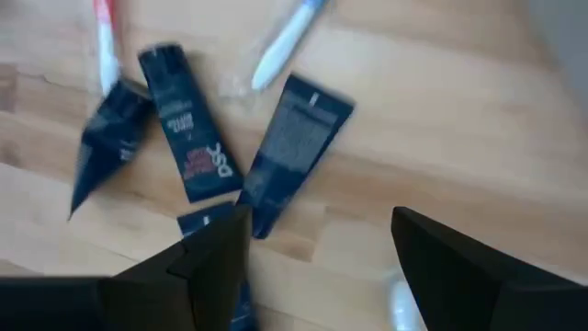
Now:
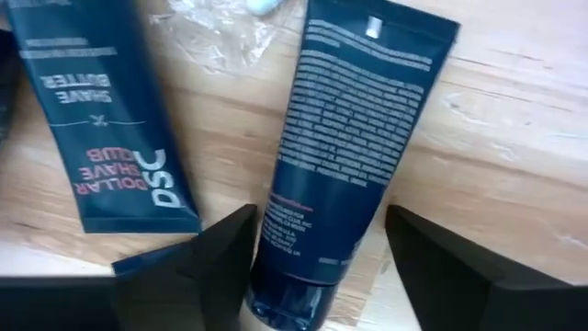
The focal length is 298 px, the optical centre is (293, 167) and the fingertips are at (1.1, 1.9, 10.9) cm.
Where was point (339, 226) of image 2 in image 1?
[283, 186]
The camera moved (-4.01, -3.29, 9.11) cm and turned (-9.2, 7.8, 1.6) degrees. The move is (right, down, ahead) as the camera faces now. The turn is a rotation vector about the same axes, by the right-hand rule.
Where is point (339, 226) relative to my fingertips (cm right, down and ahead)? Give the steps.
Match in image 1: (283, 186)
Lens distortion: small
Without the rotation = (283, 186) rotated by (9.2, -7.8, -1.6) degrees = (242, 139)
Parallax in x = 242 − 339 = -97 px
Pixels from centre = 242 − 293 = -51 px
Depth = (focal length × move right − pixels from centre × move ahead) ÷ parallax = (298 × (-4.01) − (-51) × 9.11) ÷ (-97) = (-1194.98 − (-464.61)) ÷ (-97) = -730.37 ÷ (-97) = 7.5 cm
Right of the camera = (x − centre x) × depth ÷ focal length = (339 − 293) × 7.5 ÷ 298 = 1.2 cm
Down from the camera = (y − centre y) × depth ÷ focal length = (226 − 167) × 7.5 ÷ 298 = 1.5 cm
From the fingertips = (right, down, depth) − fingertips = (1.2, 1.5, 7.5) − (1.1, 1.9, 10.9) = (0.1, -0.4, -3.4) cm
Between the fingers? maybe
